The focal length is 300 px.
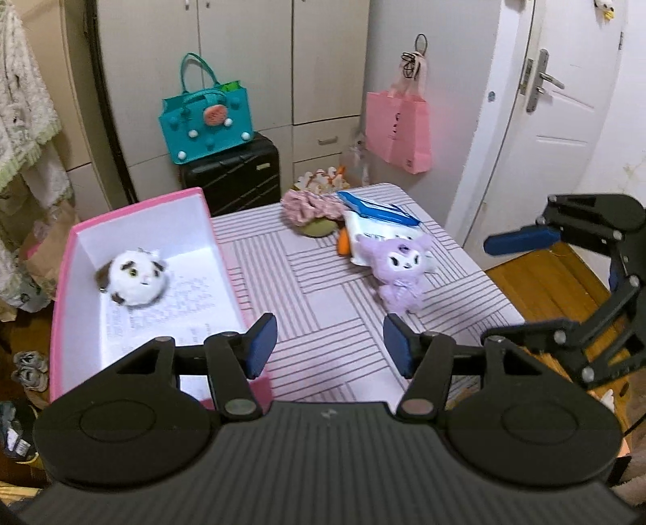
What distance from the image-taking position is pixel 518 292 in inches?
49.33

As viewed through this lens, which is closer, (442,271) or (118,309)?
(118,309)

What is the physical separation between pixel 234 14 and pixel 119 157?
2.235 ft

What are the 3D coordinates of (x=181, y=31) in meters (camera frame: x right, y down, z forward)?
(-0.489, -0.738, 0.734)

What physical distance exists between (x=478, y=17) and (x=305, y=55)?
68.3 centimetres

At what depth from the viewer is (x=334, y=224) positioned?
1.561ft

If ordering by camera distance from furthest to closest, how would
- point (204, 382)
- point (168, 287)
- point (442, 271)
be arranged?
point (442, 271) → point (168, 287) → point (204, 382)

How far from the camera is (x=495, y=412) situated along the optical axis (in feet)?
0.169

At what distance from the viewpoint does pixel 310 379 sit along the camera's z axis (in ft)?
1.031

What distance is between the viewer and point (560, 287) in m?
1.273

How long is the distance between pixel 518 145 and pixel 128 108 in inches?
53.36

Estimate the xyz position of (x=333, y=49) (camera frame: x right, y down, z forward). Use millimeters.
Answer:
(32, -826, 1047)

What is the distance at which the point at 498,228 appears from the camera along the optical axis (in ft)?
3.708

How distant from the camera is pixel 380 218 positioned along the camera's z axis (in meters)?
0.459

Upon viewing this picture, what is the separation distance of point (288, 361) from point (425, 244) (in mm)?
232

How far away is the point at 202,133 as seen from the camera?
87.4 centimetres

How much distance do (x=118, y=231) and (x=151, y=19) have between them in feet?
2.757

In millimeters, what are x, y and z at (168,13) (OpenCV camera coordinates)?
(-524, -784, 663)

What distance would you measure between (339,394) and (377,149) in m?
1.030

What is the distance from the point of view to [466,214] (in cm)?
103.2

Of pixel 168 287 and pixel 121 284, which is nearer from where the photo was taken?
pixel 121 284

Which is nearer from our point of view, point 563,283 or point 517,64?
point 517,64

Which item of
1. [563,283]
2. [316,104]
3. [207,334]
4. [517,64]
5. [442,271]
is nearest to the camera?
[207,334]
